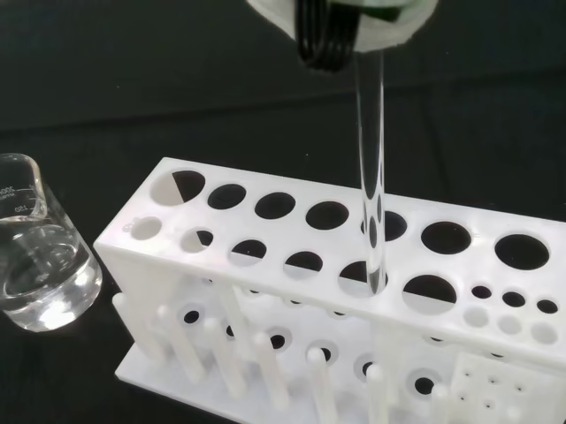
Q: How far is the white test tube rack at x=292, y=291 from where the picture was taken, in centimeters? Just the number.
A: 23.5
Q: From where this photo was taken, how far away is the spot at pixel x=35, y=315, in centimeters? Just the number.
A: 34.2
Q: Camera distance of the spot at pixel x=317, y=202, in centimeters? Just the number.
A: 27.5
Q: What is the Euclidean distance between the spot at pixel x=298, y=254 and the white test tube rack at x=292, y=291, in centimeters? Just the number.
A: 2.7
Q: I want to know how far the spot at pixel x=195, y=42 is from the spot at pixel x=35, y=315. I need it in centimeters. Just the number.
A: 36.6
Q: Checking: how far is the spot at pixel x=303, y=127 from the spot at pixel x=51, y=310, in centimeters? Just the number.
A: 24.4
